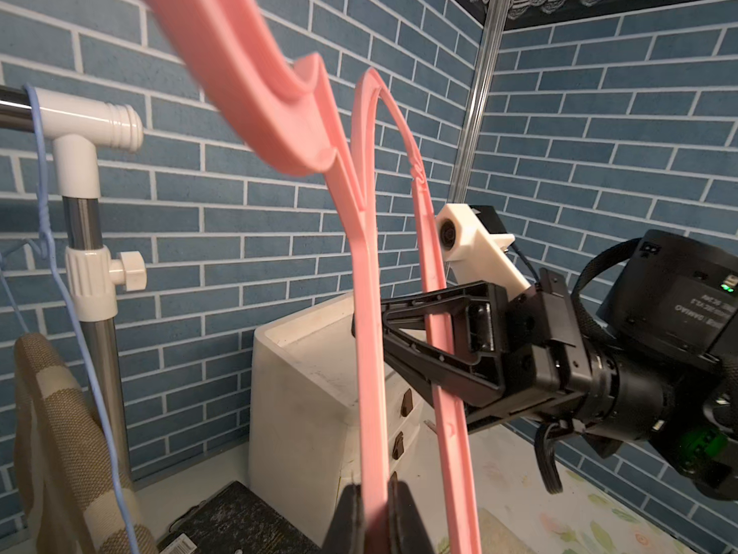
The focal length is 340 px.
Is it the striped cloth seen at (59, 417) or the spot at pixel (257, 406) that's farther from the camera? the spot at pixel (257, 406)
Could you estimate how far the spot at pixel (655, 519) is from the camera? roughly 0.662 m
What depth does the camera see the spot at pixel (705, 342) at? roughly 0.165 m
Need to know the nearer one: the spot at pixel (585, 225) or the spot at pixel (499, 187). the spot at pixel (585, 225)
